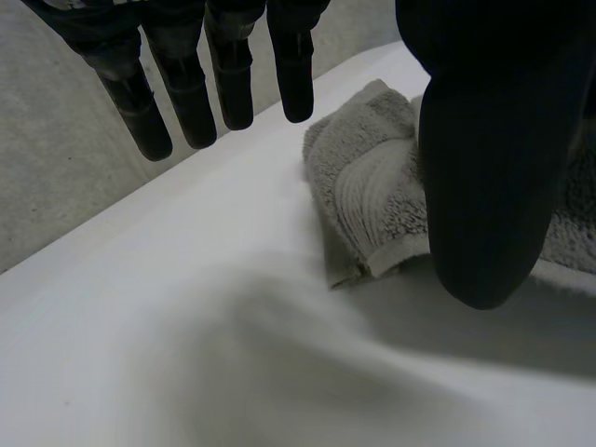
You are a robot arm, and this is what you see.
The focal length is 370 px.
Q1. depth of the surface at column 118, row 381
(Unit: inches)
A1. 8.3 inches.

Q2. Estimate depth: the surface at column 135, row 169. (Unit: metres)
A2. Roughly 0.590 metres.

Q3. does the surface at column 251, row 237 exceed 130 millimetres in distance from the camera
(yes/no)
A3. Yes.

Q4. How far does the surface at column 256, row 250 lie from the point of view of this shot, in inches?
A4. Maybe 10.9 inches.

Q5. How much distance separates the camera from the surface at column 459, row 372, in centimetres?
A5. 15.2 centimetres or so.

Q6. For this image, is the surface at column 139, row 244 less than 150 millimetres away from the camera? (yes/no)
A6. No.

